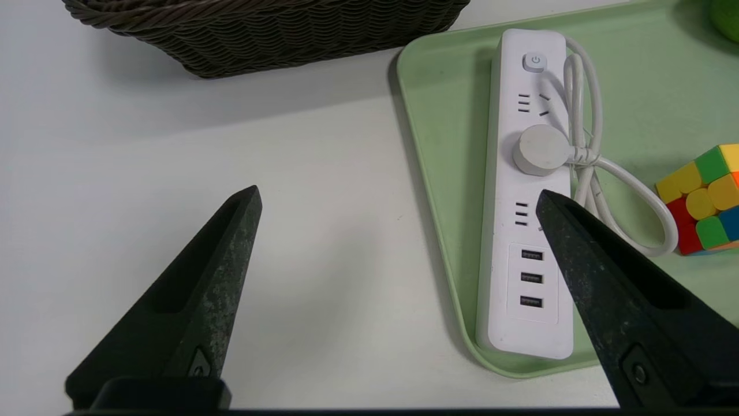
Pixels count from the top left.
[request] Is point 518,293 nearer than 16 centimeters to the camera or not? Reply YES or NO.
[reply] NO.
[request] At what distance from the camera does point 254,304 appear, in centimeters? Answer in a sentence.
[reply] Along the camera's viewing axis, point 254,304 is 25.4 centimeters out.
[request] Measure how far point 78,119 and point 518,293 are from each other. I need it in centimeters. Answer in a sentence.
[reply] Measured point to point, point 78,119 and point 518,293 are 37.3 centimeters apart.
